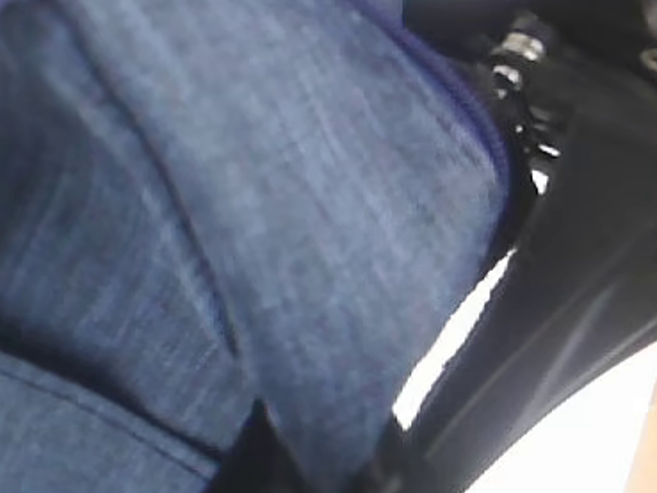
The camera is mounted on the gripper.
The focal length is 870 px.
closer: the spot at (152, 369) or the spot at (600, 479) = spot at (152, 369)
camera depth of the spot at (547, 301) (cm) = 13.1
3D dist the spot at (511, 492) to the spot at (308, 486) (cm) = 21.9
the spot at (308, 486) distance from lens (cm) = 9.4
3D dist the spot at (380, 431) to the spot at (547, 301) (cm) = 4.0
nearer the camera, the spot at (52, 321) or the spot at (511, 492) = spot at (52, 321)
range to the spot at (380, 431) (cm) = 10.4
